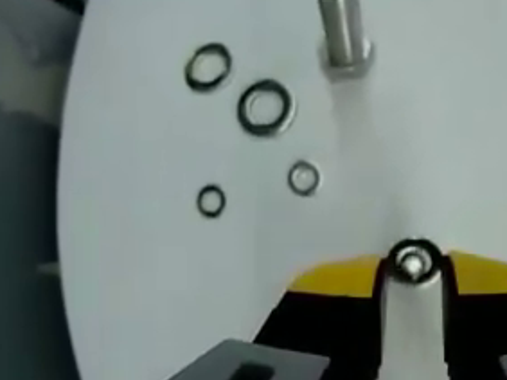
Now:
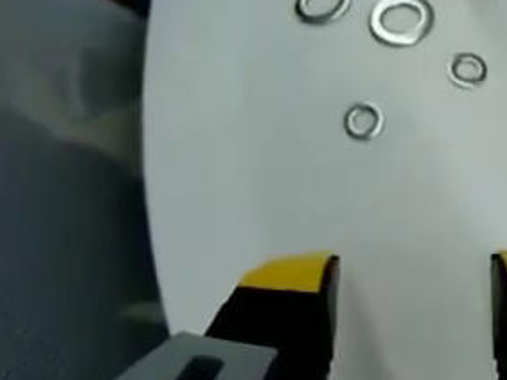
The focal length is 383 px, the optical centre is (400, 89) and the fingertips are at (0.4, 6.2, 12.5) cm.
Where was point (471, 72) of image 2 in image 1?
[306, 182]
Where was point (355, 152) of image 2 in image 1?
[201, 225]
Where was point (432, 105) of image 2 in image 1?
[269, 201]
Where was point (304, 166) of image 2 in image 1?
[164, 226]
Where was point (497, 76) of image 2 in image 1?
[331, 188]
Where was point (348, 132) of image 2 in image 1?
[199, 208]
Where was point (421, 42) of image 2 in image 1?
[279, 134]
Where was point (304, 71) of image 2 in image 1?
[179, 137]
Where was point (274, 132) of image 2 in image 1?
[147, 188]
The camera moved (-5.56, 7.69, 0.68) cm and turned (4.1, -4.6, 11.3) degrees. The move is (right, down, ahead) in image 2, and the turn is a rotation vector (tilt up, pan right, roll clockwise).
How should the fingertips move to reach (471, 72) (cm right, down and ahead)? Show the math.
In image 1: (306, 182)
Lens distortion: small
Corrected for the turn = (306, 182) rotated by (-4.1, 4.6, -11.3) degrees = (359, 224)
Shift in y = 224 − 72 = 152 px
Pixels from centre = 224 − 89 = 135 px
Depth = (focal length × move down − pixels from centre × move ahead) / shift = (383 × 7.69 − 135 × 0.68) / 152 = (2945.27 − 91.8) / 152 = 2853.47 / 152 = 18.8 cm
Right of the camera = (x − centre x) × depth / focal length = (471 − 400) × 18.8 / 383 = 3.5 cm
Down from the camera = (y − centre y) × depth / focal length = (72 − 89) × 18.8 / 383 = -0.8 cm
From the fingertips = (right, down, depth) − fingertips = (3.5, -0.8, 18.8) − (0.4, 6.2, 12.5) = (3.1, -7.0, 6.3) cm
Between the fingers? no
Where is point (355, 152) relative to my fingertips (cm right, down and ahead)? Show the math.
In image 1: (201, 225)
Lens distortion: too large to triangulate
Estimated depth ≈ 17.4 cm
Right of the camera = (x − centre x) × depth / focal length = (355 − 400) × 17.4 / 383 = -2.0 cm
Down from the camera = (y − centre y) × depth / focal length = (152 − 89) × 17.4 / 383 = 2.9 cm
From the fingertips = (right, down, depth) − fingertips = (-2.0, 2.9, 17.4) − (0.4, 6.2, 12.5) = (-2.4, -3.3, 4.9) cm
Between the fingers? no
